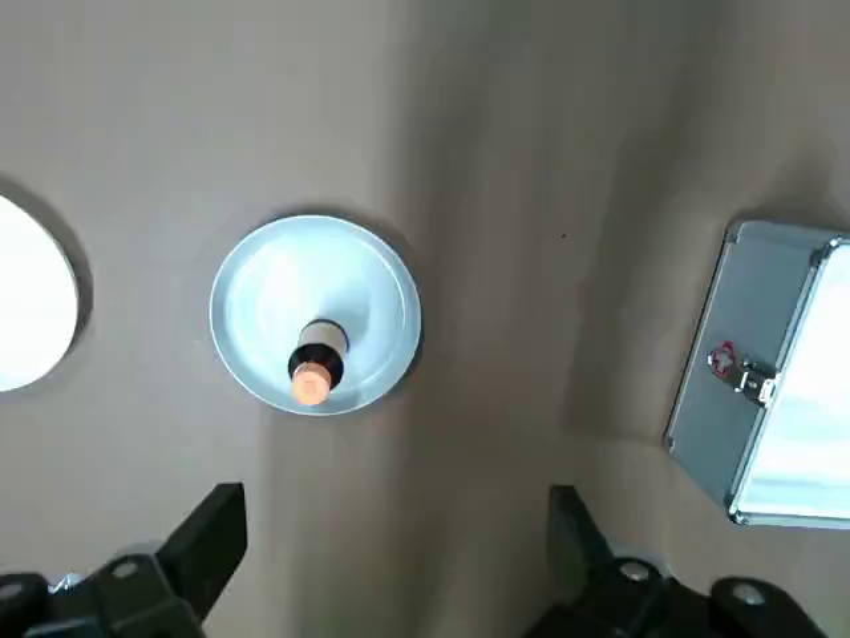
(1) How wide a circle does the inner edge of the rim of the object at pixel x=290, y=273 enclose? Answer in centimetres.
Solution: 17.1
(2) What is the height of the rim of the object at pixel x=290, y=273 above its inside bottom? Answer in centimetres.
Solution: 1.3
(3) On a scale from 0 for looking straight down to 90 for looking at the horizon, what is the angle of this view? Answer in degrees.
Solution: 18
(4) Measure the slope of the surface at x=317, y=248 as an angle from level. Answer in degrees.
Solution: 5
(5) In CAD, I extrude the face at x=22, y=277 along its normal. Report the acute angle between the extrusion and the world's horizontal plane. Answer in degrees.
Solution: 84
